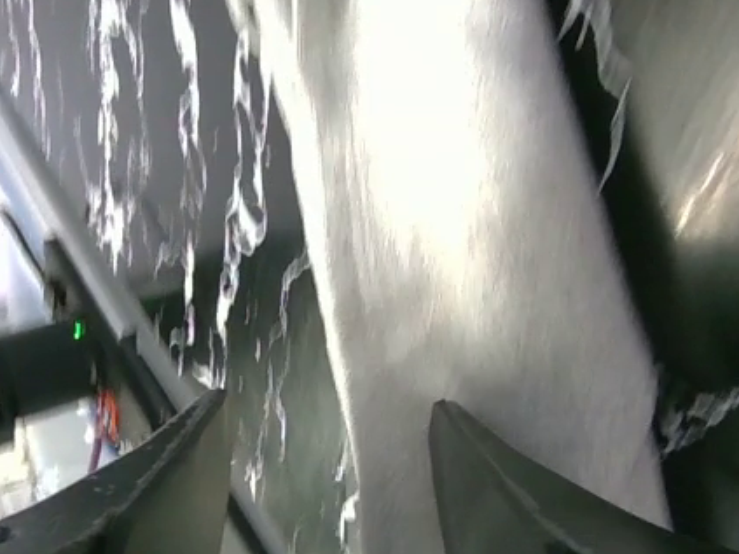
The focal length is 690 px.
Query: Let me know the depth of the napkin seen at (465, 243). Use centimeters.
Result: 14.2 centimeters
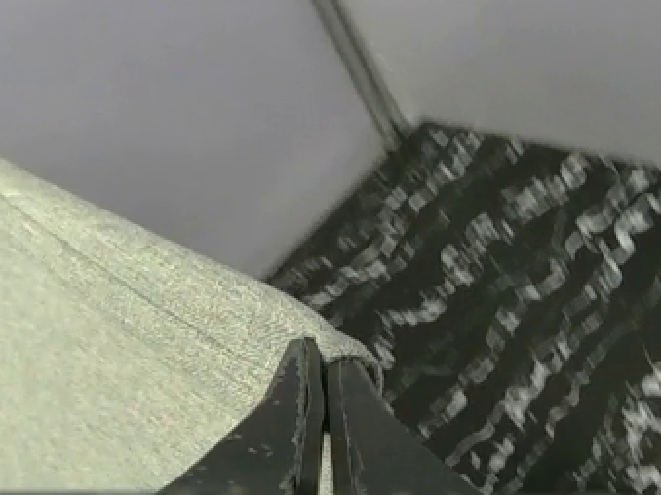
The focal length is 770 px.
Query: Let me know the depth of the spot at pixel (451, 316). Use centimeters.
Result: 78.2 centimeters
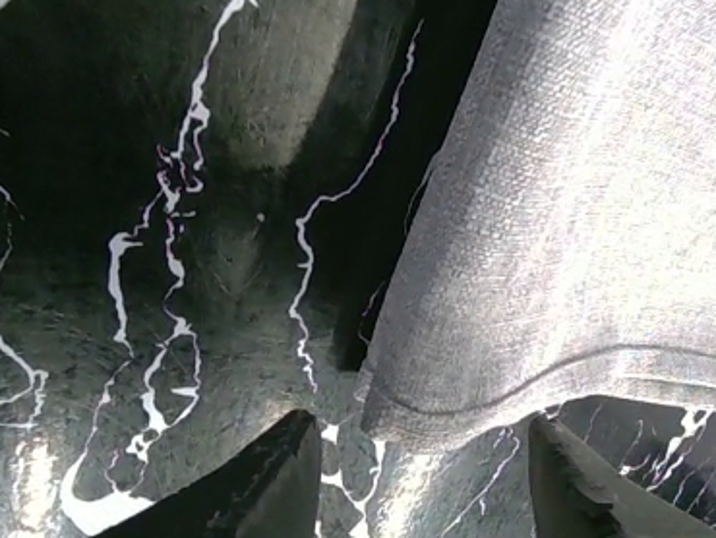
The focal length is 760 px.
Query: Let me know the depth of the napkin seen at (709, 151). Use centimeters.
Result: 18.9 centimeters
